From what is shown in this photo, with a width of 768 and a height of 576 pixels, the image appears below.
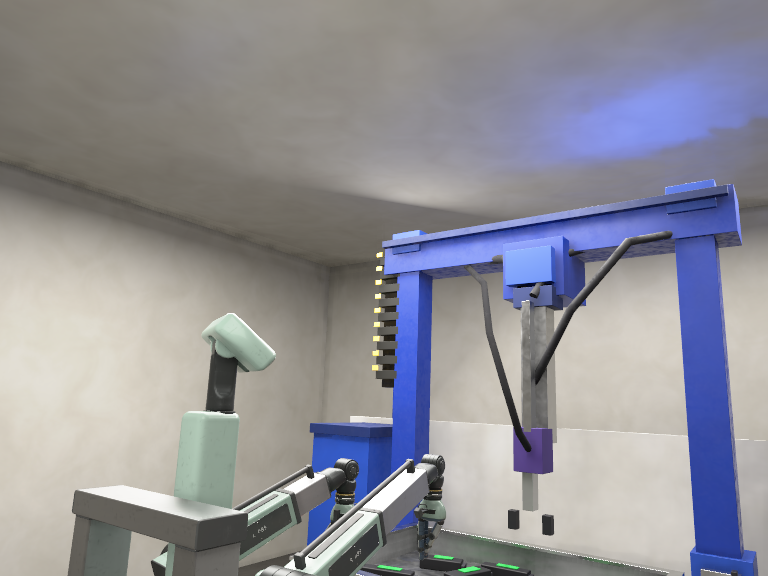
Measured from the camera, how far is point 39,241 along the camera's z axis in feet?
12.808

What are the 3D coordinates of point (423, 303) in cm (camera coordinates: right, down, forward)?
(24.1, 9.5, 340.9)

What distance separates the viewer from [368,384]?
5777 mm

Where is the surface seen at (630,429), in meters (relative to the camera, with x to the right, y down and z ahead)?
(1.879, 1.078, 4.251)

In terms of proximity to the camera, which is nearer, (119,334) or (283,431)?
(119,334)

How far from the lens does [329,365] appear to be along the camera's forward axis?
6136 millimetres

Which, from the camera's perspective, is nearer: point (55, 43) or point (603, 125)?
point (55, 43)

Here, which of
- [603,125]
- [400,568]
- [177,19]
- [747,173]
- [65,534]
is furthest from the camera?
[65,534]

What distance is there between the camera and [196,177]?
390.5cm

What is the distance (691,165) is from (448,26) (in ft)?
6.642

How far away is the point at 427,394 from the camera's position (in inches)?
132.14

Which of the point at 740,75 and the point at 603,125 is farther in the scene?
the point at 603,125

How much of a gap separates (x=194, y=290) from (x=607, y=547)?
3.702 meters

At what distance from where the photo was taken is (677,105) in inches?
108.38

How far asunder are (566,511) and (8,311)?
373.5cm

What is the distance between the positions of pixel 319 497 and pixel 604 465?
6.785 ft

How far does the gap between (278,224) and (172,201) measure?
2.948ft

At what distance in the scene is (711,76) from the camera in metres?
2.506

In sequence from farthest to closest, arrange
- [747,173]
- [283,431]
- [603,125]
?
[283,431], [747,173], [603,125]

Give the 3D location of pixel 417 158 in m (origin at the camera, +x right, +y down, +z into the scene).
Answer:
(0.208, -0.804, 3.464)

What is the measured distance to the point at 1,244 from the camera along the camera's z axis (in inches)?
146.12

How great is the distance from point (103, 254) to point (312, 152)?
6.502ft

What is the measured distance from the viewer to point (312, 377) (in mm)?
6007
